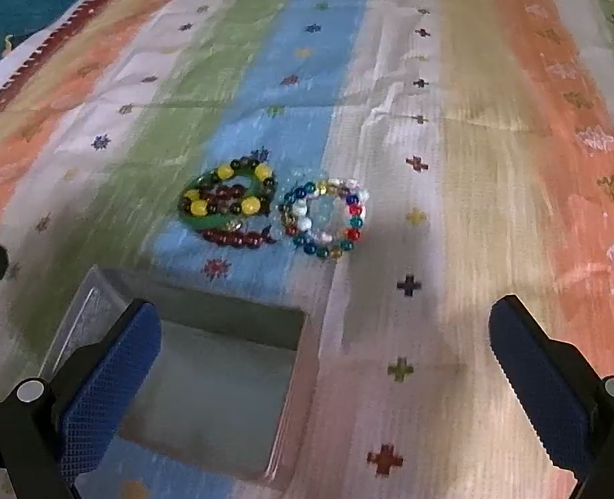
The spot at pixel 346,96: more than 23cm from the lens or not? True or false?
true
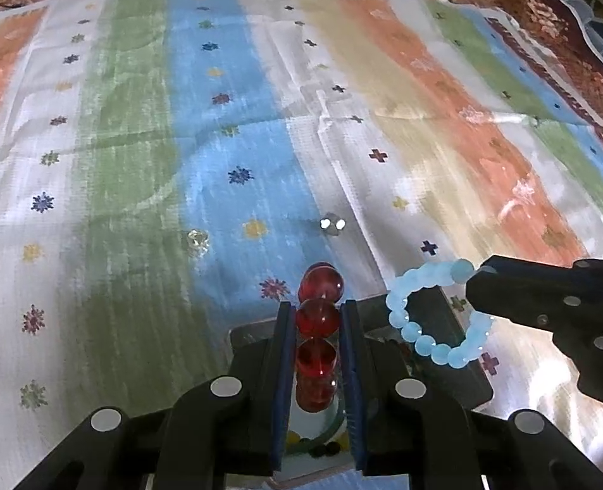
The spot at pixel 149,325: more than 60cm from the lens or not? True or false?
false
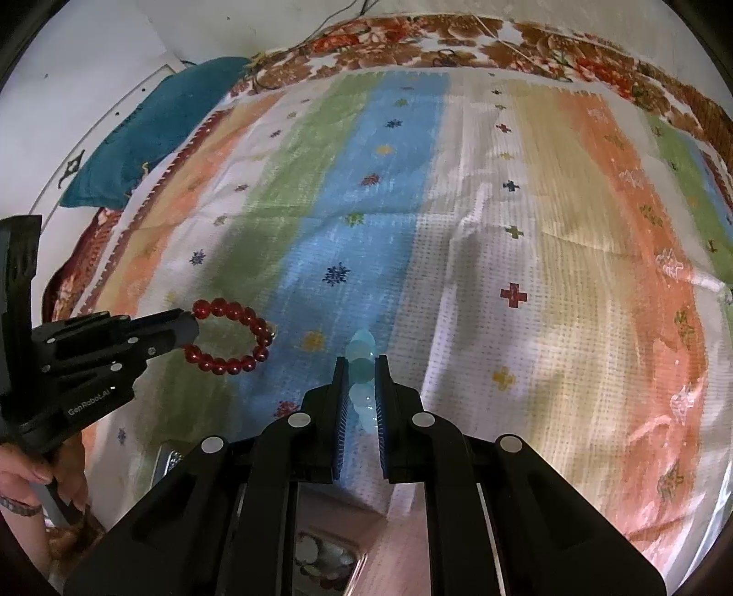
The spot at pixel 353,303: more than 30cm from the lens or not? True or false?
false
